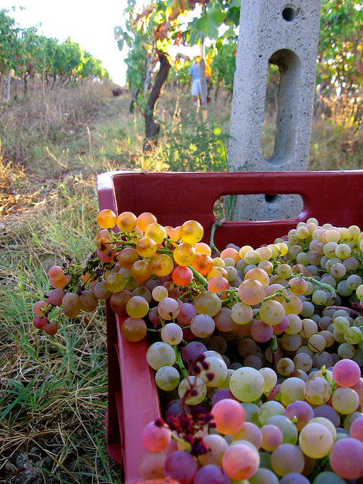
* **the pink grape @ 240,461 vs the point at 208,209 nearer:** The pink grape @ 240,461
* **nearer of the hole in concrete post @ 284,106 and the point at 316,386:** The point at 316,386
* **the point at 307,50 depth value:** 74.1 centimeters
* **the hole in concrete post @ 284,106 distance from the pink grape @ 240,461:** 63.5 centimeters
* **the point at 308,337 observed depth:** 35.4 centimeters
